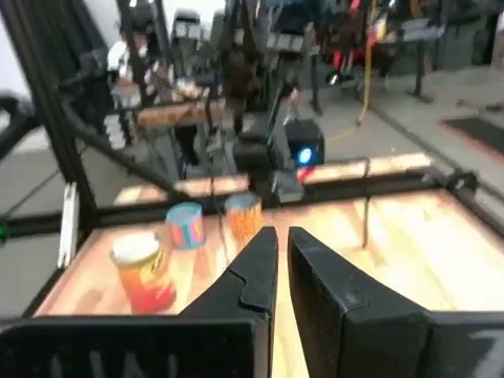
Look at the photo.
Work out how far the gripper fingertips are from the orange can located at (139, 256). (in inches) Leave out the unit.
14.9
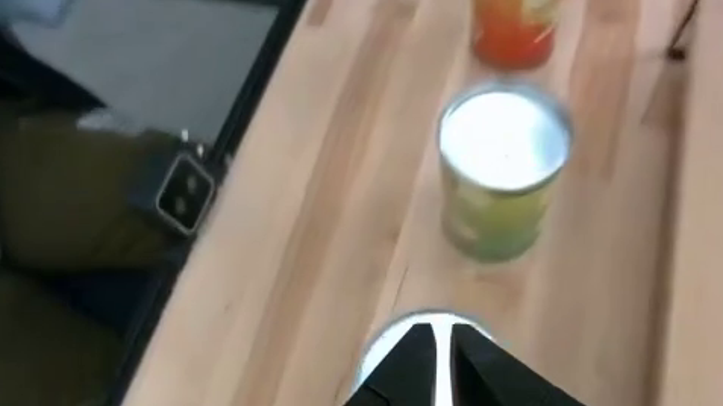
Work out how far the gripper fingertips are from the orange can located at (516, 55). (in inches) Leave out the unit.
12.3
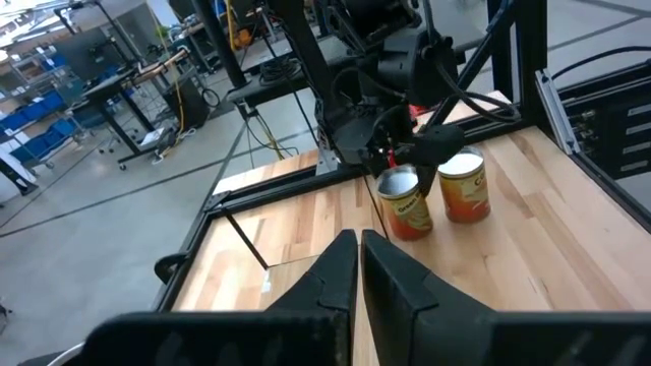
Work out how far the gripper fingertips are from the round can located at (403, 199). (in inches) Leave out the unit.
14.6
